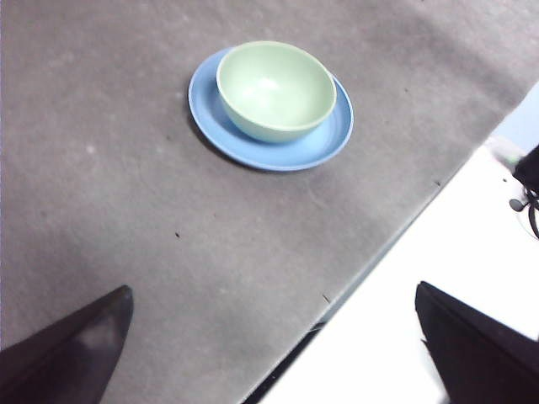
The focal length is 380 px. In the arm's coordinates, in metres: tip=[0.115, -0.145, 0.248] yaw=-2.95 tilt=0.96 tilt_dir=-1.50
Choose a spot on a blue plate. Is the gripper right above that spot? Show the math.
Blue plate: at (307, 151)
Going straight down, the gripper lands at: (231, 395)
Offset right in the picture ≈ 0.074 m
Offset up in the picture ≈ 0.259 m
Picture right, in the arm's axes = (cos(yaw), sin(yaw)) = (cos(-2.95), sin(-2.95)) = (-0.982, -0.190)
Picture up, in the arm's axes = (-sin(yaw), cos(yaw)) = (0.190, -0.982)
Move = offset right * picture right + offset up * picture up = 0.074 * (-0.982, -0.190) + 0.259 * (0.190, -0.982) = (-0.023, -0.268) m
New position = tip + move = (0.115, -0.145) + (-0.023, -0.268) = (0.092, -0.413) m
Distance to move = sqrt((-0.023)^2 + (-0.268)^2) = 0.269 m
Lined up (within 0.02 m)? 0.269 >= 0.02, so no
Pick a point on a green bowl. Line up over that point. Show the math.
Green bowl: at (278, 92)
Going straight down, the gripper lands at: (231, 395)
Offset right in the picture ≈ 0.038 m
Offset up in the picture ≈ 0.352 m
Picture right, in the arm's axes = (cos(yaw), sin(yaw)) = (cos(-2.95), sin(-2.95)) = (-0.982, -0.190)
Picture up, in the arm's axes = (-sin(yaw), cos(yaw)) = (0.190, -0.982)
Move = offset right * picture right + offset up * picture up = 0.038 * (-0.982, -0.190) + 0.352 * (0.190, -0.982) = (0.030, -0.353) m
New position = tip + move = (0.115, -0.145) + (0.030, -0.353) = (0.145, -0.498) m
Distance to move = sqrt(0.030^2 + (-0.353)^2) = 0.354 m
Already lined up (within 0.02 m)? 0.354 >= 0.02, so no
